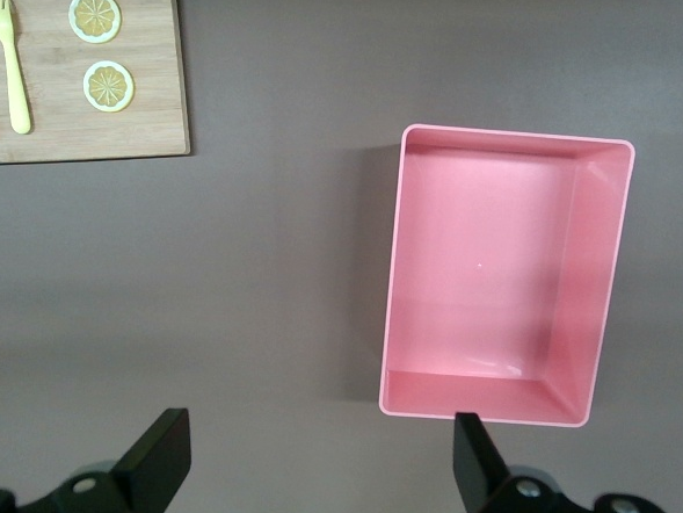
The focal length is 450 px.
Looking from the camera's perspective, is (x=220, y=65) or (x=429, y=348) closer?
(x=220, y=65)

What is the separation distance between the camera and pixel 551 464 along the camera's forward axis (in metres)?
0.620

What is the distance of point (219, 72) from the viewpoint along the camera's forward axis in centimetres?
55.2

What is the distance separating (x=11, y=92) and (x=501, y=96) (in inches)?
23.58

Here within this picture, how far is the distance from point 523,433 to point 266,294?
40.4cm

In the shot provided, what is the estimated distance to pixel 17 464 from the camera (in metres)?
0.653

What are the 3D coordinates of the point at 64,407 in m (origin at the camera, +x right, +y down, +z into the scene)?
(-0.389, 0.212, 0.636)

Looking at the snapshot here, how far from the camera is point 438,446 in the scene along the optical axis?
2.041 ft

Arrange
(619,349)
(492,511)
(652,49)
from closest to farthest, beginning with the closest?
(492,511) < (652,49) < (619,349)

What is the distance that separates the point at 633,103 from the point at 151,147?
599 mm

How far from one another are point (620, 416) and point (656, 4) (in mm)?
528

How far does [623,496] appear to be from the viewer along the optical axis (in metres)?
0.097

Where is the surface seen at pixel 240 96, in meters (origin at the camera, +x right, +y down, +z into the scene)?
(-0.124, -0.197, 0.556)

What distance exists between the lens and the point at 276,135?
562mm

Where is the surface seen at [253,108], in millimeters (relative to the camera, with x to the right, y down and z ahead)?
(-109, -183, 558)

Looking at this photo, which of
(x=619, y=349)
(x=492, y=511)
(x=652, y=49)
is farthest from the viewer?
(x=619, y=349)

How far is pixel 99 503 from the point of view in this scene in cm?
10.1

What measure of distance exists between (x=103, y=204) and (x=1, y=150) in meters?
0.137

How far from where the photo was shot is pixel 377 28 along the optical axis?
21.10 inches

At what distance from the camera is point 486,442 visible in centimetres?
12.5

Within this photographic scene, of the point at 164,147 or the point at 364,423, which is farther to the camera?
the point at 364,423

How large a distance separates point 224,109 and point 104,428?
47.2 centimetres
